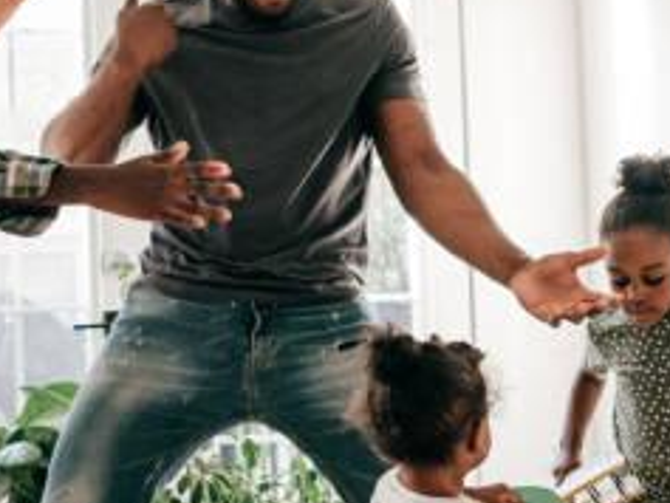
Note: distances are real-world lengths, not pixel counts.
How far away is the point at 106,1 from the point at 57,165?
218cm

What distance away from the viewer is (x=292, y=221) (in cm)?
242

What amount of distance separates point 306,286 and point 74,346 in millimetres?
1438

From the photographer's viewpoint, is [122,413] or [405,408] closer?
[405,408]

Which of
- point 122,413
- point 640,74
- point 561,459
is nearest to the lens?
point 122,413

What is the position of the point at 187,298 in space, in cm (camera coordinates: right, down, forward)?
(-21, 7, 239)

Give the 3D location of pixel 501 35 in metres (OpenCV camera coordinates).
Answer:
(0.39, -0.50, 3.87)

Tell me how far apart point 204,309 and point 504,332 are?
1519 millimetres

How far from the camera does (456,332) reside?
3.80m

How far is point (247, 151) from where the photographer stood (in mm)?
2429

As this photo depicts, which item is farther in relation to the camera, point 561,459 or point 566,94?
point 566,94

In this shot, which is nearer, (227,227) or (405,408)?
(405,408)

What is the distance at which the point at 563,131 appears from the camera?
3870mm

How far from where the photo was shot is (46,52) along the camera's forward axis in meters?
3.77

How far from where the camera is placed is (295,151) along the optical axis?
243 cm

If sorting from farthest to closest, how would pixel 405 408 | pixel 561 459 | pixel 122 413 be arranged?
pixel 561 459
pixel 122 413
pixel 405 408

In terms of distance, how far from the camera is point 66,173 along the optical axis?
1623mm

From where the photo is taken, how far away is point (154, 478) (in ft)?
7.93

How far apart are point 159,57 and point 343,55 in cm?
27

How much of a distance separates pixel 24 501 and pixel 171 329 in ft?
3.04

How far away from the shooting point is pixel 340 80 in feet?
8.10

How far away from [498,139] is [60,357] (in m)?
1.12

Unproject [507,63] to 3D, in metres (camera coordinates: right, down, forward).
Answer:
(0.40, -0.44, 3.87)
